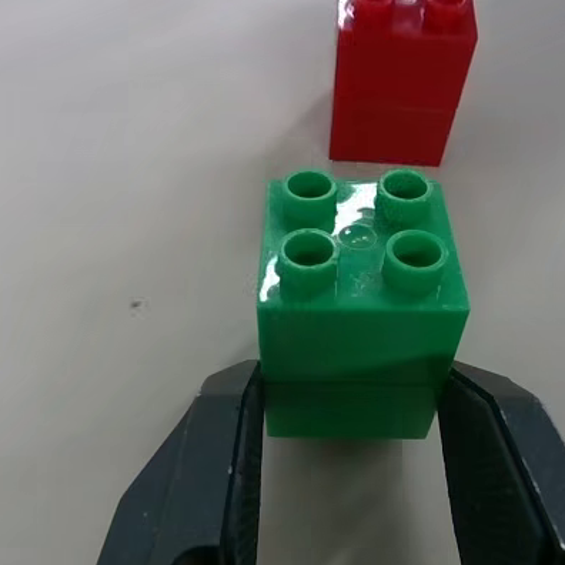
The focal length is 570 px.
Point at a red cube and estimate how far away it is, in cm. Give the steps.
Pixel: (401, 86)
Edge pixels: (335, 76), (464, 84)
Apparent size = √((464 − 335)² + (84 − 76)²) = 129 px
True size ≈ 3.4 cm
Depth = focal length × true size / apparent size = 570 × 3.4 / 129 = 15.0 cm
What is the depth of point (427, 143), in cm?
16.0
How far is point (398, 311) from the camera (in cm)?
8.6
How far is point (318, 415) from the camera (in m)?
0.108
